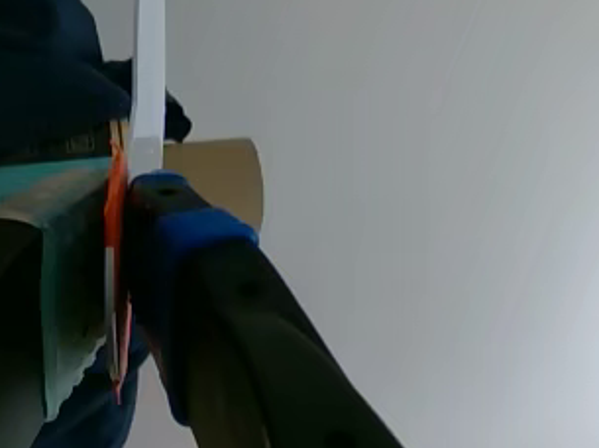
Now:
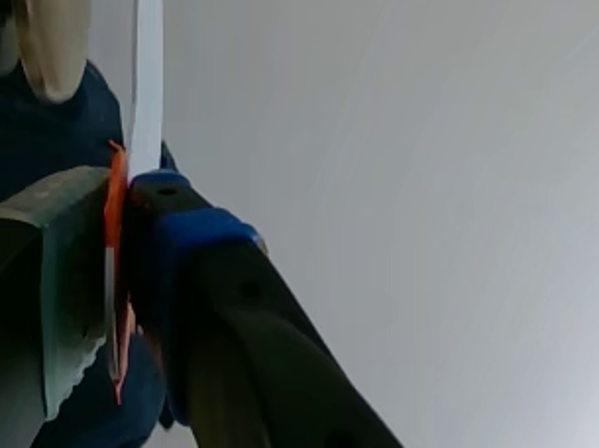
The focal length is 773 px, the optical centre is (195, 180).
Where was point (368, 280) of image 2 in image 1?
[366, 181]
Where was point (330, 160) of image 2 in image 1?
[319, 62]
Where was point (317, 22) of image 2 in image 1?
out of view
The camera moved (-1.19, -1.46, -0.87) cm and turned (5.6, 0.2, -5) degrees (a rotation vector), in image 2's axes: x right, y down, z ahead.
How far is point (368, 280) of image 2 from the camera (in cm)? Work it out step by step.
In image 1: (366, 181)
Lens distortion: small
Corrected for the turn = (366, 181) rotated by (-5.6, -0.2, 5) degrees = (360, 272)
Shift in x = 360 − 368 = -8 px, too small to triangulate
Depth by eye ≈ 113.1 cm
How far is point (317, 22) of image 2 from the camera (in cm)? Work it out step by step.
In image 1: out of view, so can't triangulate
Depth by eye ≈ 90.9 cm
